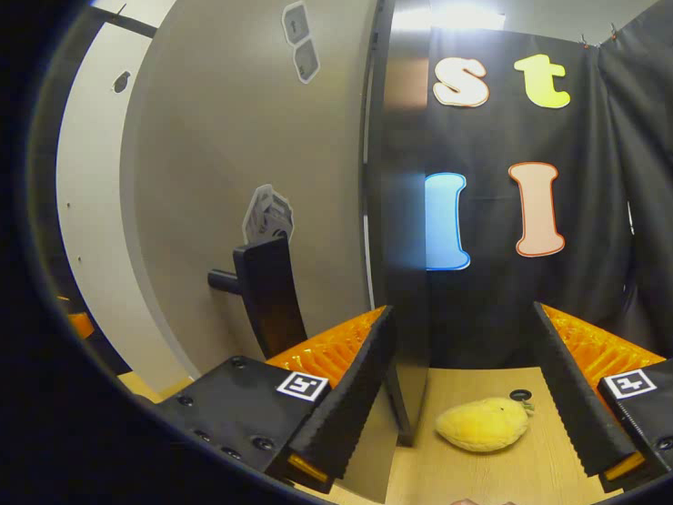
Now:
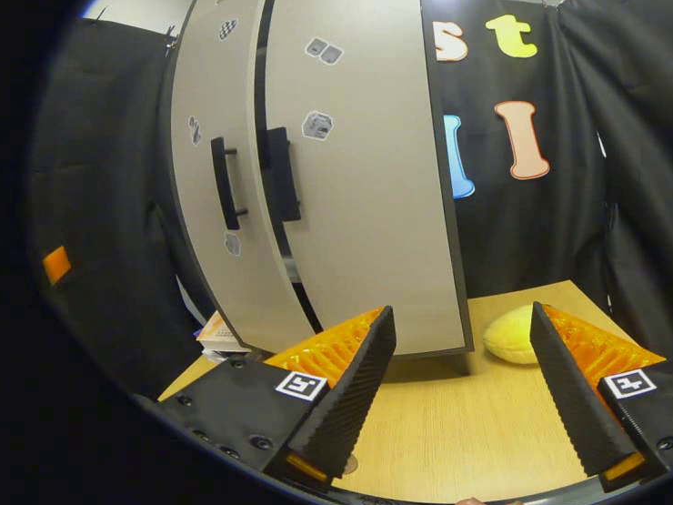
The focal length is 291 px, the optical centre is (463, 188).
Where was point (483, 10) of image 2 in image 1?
[513, 47]
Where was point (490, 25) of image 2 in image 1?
[519, 65]
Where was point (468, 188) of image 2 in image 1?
[462, 261]
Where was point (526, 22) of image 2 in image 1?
[560, 64]
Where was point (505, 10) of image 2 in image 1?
[538, 48]
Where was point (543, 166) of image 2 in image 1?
[556, 243]
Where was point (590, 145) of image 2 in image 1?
[618, 219]
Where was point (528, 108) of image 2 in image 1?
[550, 172]
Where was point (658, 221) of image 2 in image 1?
out of view
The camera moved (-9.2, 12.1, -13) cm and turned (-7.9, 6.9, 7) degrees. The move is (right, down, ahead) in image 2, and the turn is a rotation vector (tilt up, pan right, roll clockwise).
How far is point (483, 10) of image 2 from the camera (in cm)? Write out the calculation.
Match in image 1: (513, 47)
Lens distortion: too large to triangulate
Depth ≈ 106.2 cm
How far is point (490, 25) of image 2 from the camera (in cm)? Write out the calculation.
Match in image 1: (519, 65)
Lens distortion: too large to triangulate
Depth ≈ 105.0 cm
